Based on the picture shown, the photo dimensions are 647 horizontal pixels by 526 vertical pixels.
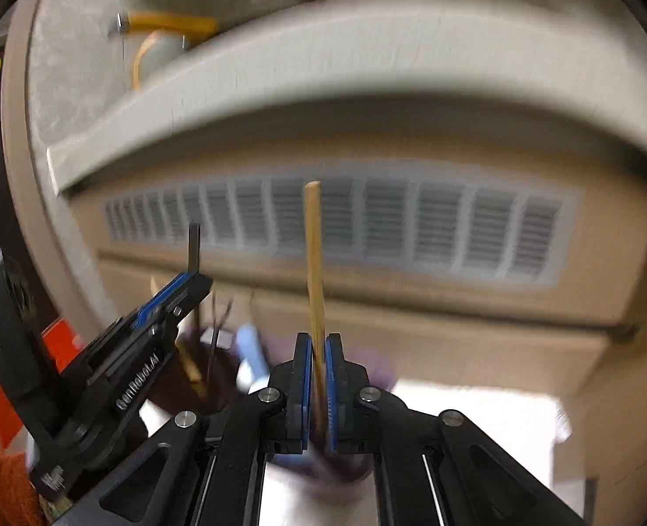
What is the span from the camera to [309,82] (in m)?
0.133

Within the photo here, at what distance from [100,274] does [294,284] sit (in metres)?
0.552

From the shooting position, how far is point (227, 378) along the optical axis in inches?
7.36

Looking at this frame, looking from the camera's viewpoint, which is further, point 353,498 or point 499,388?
point 499,388

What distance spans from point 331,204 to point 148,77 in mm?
681

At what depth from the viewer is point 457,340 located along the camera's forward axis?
215 mm

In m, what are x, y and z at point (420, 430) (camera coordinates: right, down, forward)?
(0.029, 0.048, 0.064)

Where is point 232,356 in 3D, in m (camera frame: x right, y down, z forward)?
(-0.072, 0.073, 0.196)

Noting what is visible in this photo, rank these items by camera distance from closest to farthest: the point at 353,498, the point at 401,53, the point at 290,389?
the point at 290,389
the point at 401,53
the point at 353,498

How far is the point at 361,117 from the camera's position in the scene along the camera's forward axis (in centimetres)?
15.7

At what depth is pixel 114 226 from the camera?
342mm

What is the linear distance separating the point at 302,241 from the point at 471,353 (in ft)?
0.612

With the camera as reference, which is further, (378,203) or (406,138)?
(378,203)

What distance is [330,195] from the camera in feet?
0.635

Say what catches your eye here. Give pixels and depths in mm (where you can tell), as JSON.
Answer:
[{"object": "white tabletop", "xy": [513, 424], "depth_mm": 183}, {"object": "purple utensil holder", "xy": [377, 365], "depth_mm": 171}, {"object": "pale countertop", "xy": [363, 70], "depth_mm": 120}, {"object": "slatted vent", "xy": [406, 220], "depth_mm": 181}, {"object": "wooden chopstick", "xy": [314, 263]}]

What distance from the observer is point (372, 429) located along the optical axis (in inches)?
2.67

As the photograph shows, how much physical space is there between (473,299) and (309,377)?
15.9cm

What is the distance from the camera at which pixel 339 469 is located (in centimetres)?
11.3
